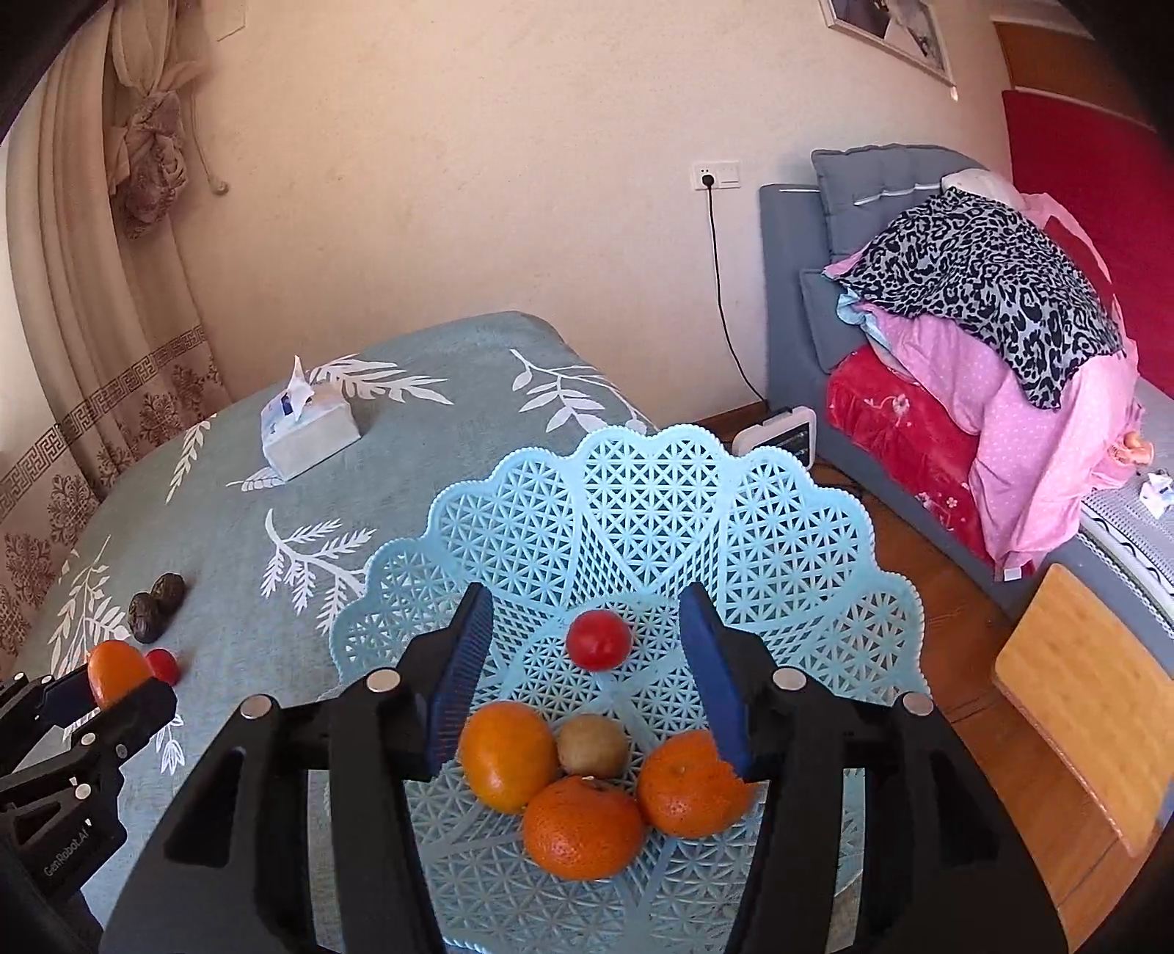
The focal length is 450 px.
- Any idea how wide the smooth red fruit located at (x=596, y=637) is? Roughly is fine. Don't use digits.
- Twenty-six millimetres.
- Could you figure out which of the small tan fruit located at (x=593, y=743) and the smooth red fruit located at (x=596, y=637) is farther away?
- The smooth red fruit.
